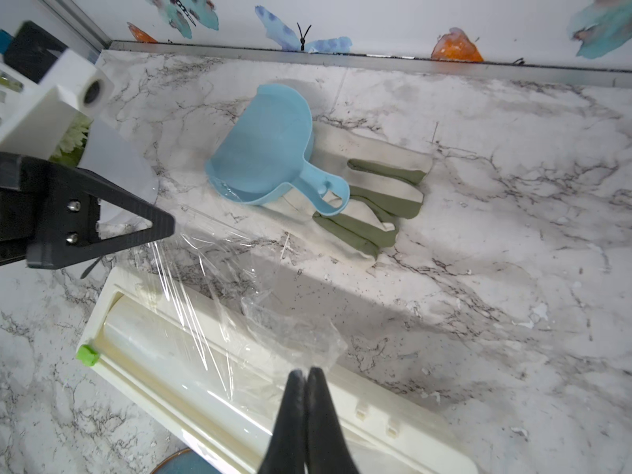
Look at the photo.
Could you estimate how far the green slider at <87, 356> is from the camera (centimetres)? 24.0
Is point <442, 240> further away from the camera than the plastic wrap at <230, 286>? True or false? False.
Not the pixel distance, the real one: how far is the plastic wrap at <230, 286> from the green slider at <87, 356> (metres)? 0.146
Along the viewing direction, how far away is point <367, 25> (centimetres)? 32.6
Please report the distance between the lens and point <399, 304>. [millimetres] 266
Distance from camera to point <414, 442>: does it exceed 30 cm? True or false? False.
